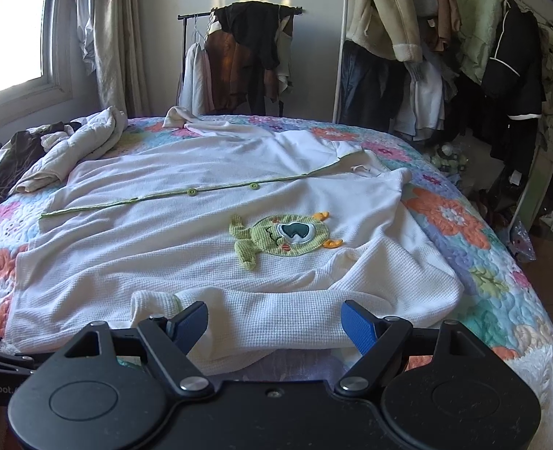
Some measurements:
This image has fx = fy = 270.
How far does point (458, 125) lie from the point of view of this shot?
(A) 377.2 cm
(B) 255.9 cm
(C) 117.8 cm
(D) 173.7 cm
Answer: (C)
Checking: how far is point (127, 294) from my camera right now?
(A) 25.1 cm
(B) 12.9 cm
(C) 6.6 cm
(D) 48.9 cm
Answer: (A)
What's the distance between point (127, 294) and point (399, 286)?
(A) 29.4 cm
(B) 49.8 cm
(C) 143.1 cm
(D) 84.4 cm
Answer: (A)
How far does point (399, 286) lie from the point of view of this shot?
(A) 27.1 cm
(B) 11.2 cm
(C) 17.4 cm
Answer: (A)
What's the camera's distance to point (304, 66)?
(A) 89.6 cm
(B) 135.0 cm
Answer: (B)
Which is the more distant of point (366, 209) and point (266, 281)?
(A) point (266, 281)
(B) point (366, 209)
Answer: (B)
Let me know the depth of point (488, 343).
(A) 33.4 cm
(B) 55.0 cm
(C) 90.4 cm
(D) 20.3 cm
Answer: (D)
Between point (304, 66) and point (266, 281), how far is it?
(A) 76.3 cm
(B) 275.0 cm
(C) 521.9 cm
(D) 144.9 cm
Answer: (D)
